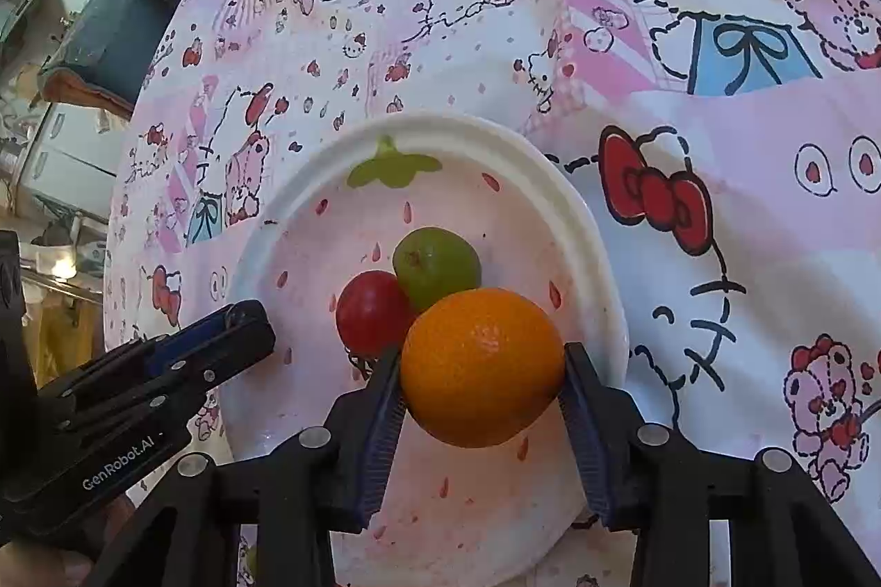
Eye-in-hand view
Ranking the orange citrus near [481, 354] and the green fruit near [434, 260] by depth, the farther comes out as the green fruit.
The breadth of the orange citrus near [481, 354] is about 4.2 cm.
